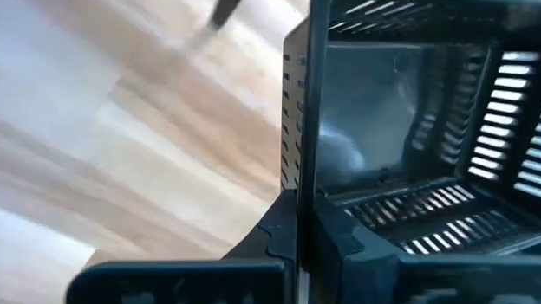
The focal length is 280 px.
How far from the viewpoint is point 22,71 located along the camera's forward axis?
199 millimetres

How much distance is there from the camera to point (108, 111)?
22.1 centimetres

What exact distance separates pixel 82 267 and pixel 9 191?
76mm

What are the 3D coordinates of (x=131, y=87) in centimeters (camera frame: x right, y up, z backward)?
(-11.2, 5.2, -22.6)

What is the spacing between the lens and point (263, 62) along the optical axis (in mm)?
267

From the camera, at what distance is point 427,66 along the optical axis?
19.2cm

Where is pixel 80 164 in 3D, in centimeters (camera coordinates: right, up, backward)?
(-14.6, -0.9, -21.6)

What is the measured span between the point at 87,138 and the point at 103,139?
11mm

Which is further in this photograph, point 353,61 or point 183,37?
point 183,37

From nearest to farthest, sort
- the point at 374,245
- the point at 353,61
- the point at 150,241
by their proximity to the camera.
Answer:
the point at 374,245
the point at 353,61
the point at 150,241

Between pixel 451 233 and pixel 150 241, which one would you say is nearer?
pixel 451 233

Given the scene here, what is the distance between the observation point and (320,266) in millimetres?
78

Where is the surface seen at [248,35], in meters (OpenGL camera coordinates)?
(-0.020, 0.107, -0.259)

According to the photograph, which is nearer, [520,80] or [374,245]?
[374,245]

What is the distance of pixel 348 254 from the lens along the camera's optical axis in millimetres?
61

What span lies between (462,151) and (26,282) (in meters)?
0.347

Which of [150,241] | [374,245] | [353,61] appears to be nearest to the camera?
[374,245]

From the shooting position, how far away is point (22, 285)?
0.207 m

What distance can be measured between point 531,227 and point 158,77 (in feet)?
0.947

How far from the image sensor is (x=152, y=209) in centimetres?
23.8

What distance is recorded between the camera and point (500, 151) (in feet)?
0.681

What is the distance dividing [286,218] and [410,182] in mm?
174

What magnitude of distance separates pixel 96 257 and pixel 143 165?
8.1 centimetres
